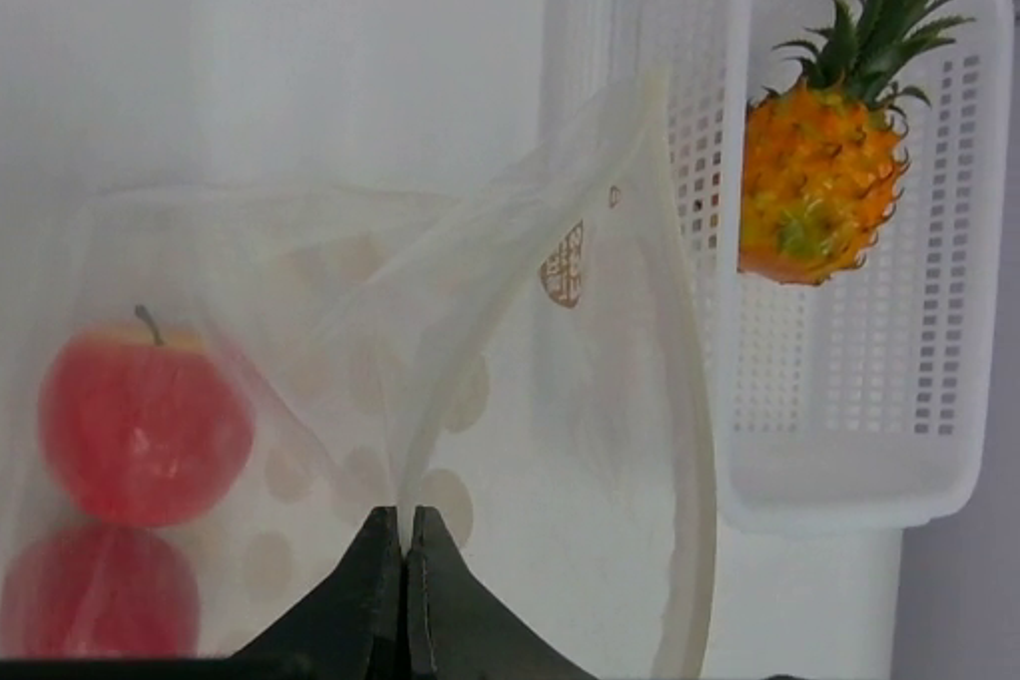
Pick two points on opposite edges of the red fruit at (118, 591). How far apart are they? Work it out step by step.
Actual span ≈ 7.8 cm
Endpoints: (2, 591), (196, 591)
Span in the image = 196 - 2 = 194 px
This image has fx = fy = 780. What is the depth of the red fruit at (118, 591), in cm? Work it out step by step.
Distance from the camera = focal length · actual span / span in the image = 780 · 7.8 / 194 = 31.4 cm
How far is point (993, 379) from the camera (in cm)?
63.8
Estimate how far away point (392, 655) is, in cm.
8.3
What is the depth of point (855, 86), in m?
0.432
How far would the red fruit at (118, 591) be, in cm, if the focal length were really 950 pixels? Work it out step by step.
Distance from the camera = focal length · actual span / span in the image = 950 · 7.8 / 194 = 38.2 cm
